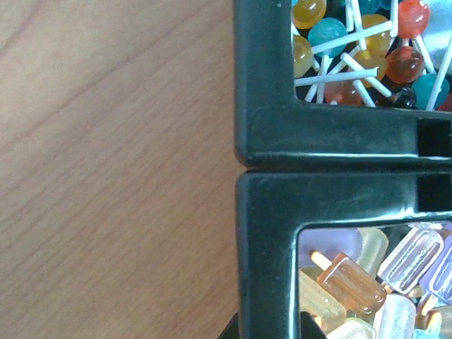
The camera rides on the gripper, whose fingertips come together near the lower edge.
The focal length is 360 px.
my fingertips and the lollipop-filled black bin @ 283,131: how far apart? Reply in plain English. Answer: Around 2.3 inches, I'd say.
